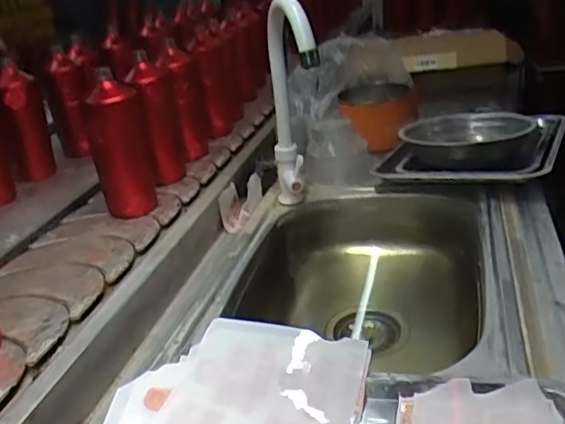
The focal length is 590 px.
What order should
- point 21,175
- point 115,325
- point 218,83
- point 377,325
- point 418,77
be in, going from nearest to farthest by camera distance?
point 115,325 → point 377,325 → point 21,175 → point 218,83 → point 418,77

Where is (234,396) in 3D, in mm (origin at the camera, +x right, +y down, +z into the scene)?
(-43, 166, 534)

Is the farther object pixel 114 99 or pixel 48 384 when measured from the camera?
pixel 114 99

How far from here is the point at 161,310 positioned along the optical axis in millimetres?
754

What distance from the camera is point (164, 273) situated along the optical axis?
2.471 ft

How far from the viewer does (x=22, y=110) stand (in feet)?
3.527

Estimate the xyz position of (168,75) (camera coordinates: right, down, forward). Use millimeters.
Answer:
(-196, -235, 1023)

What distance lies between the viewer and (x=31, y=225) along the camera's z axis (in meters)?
0.899

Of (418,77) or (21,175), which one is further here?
(418,77)

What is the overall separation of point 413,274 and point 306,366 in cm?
34.4

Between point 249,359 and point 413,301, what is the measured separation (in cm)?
36.7

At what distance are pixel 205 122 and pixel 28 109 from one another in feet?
1.093

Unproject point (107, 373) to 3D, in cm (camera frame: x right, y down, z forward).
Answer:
(-18.5, 17.2, 63.2)

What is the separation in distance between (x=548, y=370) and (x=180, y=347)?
35.6 centimetres

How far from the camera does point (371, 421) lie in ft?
1.630

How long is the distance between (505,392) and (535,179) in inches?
16.55

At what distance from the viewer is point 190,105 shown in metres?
1.164

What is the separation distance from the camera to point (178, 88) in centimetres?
107.8

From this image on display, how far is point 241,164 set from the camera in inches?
40.59

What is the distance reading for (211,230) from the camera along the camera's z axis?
3.101ft

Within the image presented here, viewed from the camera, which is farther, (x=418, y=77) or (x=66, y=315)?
(x=418, y=77)

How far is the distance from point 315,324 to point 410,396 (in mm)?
377

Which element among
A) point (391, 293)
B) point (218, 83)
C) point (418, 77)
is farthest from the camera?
point (418, 77)
